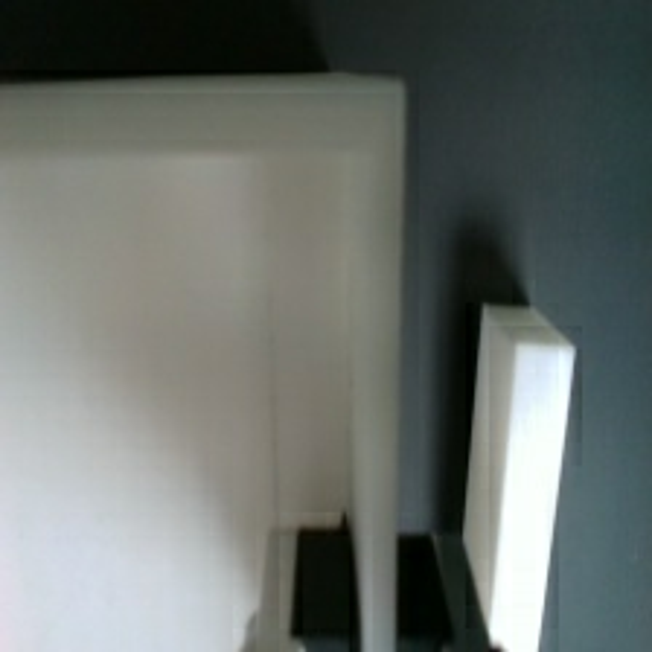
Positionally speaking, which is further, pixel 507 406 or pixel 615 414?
pixel 615 414

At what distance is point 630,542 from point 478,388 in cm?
8.5

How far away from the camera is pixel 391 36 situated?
0.535ft

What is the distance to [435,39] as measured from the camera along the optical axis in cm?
16.4

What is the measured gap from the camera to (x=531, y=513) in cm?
16.4

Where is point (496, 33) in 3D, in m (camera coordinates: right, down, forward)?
(0.059, -0.058, 0.165)

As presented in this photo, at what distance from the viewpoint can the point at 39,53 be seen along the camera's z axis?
0.512ft

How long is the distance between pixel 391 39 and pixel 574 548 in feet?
0.481

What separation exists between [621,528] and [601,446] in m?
0.026

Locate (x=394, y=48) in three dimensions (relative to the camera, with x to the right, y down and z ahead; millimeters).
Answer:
(23, -55, 164)

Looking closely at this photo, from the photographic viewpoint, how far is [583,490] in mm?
198

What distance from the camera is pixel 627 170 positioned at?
177mm

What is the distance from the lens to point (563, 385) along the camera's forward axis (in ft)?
0.520

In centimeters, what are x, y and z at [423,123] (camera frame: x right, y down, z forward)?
(3.4, -4.1, 16.9)

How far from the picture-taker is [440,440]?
0.624ft

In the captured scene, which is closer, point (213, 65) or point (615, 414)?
point (213, 65)

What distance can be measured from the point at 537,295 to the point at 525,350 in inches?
1.23

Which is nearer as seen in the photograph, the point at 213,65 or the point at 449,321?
the point at 213,65

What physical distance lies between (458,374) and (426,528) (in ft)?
0.133

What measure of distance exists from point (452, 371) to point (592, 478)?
69 mm

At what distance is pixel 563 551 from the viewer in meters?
0.202
